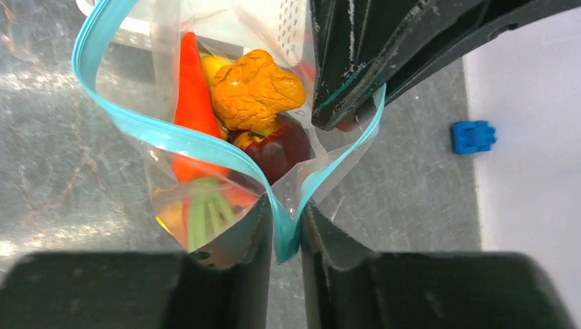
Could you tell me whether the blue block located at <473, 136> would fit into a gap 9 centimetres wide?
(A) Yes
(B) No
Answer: (A) Yes
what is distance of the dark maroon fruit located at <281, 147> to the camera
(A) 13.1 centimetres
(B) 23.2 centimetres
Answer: (B) 23.2 centimetres
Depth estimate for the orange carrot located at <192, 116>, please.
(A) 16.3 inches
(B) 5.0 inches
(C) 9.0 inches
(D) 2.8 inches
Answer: (C) 9.0 inches
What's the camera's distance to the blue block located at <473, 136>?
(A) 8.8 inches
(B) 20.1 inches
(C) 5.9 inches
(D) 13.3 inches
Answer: (B) 20.1 inches
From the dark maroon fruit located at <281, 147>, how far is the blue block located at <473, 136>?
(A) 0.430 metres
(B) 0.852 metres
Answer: (A) 0.430 metres
